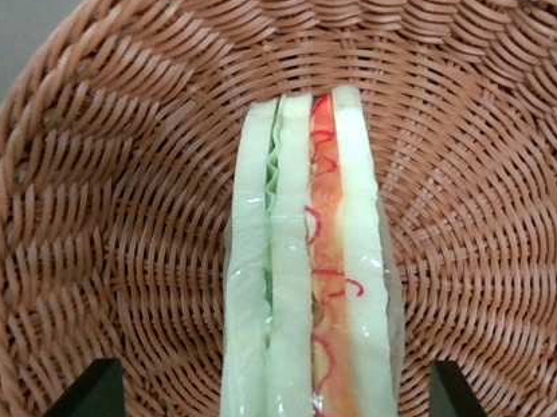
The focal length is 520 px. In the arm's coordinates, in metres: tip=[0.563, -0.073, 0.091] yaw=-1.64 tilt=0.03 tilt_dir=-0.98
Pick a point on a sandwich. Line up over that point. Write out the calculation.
Sandwich: at (309, 315)
Spot straight below the gripper: (280, 367)
Offset right in the image ≈ 0.009 m
Offset up in the image ≈ 0.020 m
Image right, in the arm's axes = (cos(yaw), sin(yaw)) = (cos(-1.64), sin(-1.64)) = (-0.069, -0.998)
Image up, in the arm's axes = (-sin(yaw), cos(yaw)) = (0.998, -0.069)
Move = offset right × image right + offset up × image up = 0.009 × (-0.069, -0.998) + 0.020 × (0.998, -0.069) = (0.019, -0.010) m
New position = tip + move = (0.563, -0.073) + (0.019, -0.010) = (0.582, -0.083) m
Distance to move = √(0.019² + (-0.010)²) = 0.021 m
Lined up before the move (within 0.02 m)? 0.021 ≥ 0.02, so no
